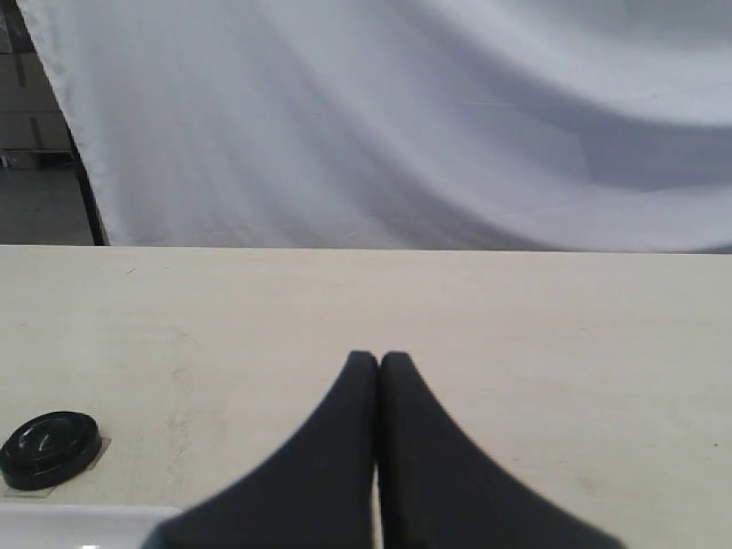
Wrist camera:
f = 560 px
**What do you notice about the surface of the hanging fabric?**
Plain, with soft folds and creases

**If you measured from the camera, how much farther would pixel [304, 256] be than pixel [205, 460]? Answer in a sentence.**
Pixel [304, 256] is more remote from the camera than pixel [205, 460] by 30.3 centimeters.

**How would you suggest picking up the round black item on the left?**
Grip it gently by its sides

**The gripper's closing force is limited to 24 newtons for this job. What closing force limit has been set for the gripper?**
The closing force limit is 24 newtons.

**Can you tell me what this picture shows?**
A dark gripper reaches over a pale tabletop with a round black object on the left, a white item at the lower edge and a white sheet hanging behind.

**Which is nearer to us in this shot, pixel [466, 461] or the point at [80, 527]? Answer in a sentence.**
Between pixel [466, 461] and the point at [80, 527], the one that comes first in depth is pixel [466, 461].

**depth of pixel [469, 432]
Answer in a sentence.**
Along the camera's viewing axis, pixel [469, 432] is 41.7 centimeters out.

